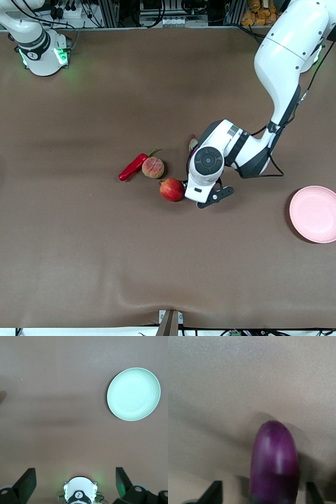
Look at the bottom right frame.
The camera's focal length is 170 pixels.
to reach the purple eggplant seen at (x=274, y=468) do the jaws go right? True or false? true
